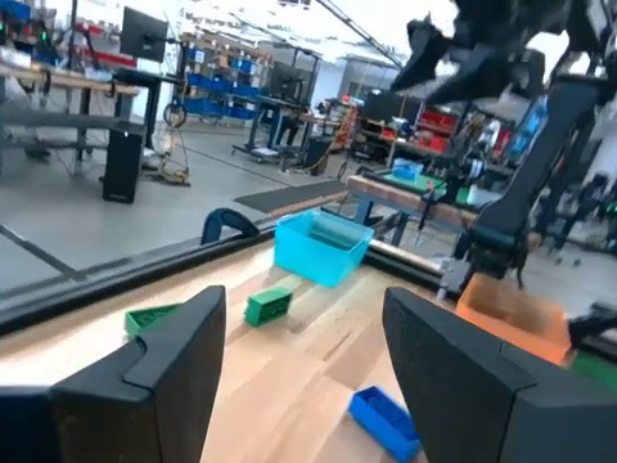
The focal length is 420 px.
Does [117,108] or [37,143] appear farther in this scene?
[117,108]

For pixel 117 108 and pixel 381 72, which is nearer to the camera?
pixel 117 108

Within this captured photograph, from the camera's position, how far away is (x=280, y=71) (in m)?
4.888

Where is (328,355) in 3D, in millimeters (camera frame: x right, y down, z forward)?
(21, 138, 464)

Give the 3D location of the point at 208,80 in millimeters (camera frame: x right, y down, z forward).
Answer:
(-1166, -1764, 4788)

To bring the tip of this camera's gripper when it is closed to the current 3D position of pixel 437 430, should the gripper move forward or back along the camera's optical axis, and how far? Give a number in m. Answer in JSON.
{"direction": "back", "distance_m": 0.027}

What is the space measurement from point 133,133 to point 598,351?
3153 mm

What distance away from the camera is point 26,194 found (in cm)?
280.6

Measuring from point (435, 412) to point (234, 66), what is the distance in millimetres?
5207

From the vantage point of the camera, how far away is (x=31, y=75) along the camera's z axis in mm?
2667

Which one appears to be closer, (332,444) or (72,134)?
(332,444)

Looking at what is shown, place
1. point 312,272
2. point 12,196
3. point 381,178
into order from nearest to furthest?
point 312,272, point 381,178, point 12,196

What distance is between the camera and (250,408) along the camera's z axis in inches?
13.79

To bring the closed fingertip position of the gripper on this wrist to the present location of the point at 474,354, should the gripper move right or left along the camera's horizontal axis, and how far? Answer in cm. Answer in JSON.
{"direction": "right", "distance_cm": 2.7}

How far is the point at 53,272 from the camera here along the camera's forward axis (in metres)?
2.001

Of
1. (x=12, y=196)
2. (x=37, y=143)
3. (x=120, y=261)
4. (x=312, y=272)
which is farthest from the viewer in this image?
(x=37, y=143)

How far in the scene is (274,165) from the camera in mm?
5835

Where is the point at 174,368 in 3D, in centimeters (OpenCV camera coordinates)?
(-2.1, 2.1, 6.3)

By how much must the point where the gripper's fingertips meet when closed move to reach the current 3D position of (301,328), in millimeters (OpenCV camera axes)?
(-10, 97, 393)

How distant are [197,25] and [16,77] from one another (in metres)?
2.556

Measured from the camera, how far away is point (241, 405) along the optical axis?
0.350m

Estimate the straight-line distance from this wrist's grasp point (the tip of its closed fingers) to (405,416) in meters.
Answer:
0.304

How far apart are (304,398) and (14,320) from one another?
0.269 m

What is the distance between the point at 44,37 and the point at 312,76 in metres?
2.814

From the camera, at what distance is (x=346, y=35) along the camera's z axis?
4740 mm

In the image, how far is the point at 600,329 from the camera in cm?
66.4

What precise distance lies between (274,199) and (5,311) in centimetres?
420.1
